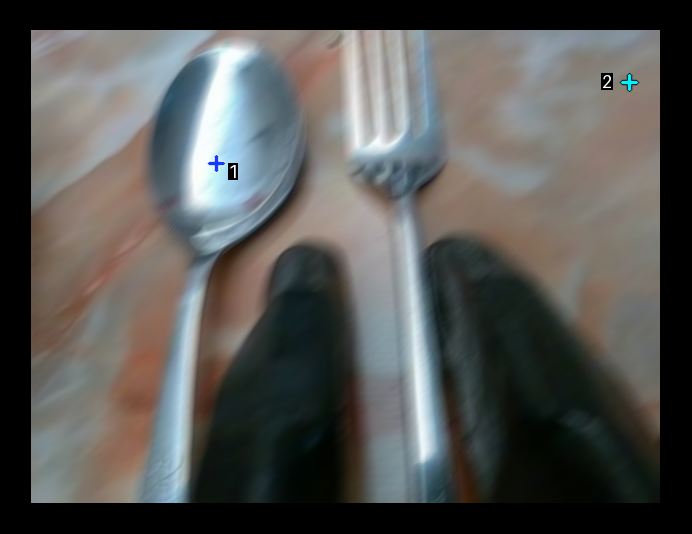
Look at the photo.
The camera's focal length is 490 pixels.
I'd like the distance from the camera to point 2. 138 millimetres.
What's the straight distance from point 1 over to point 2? 115 millimetres.
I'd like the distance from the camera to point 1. 118 millimetres.
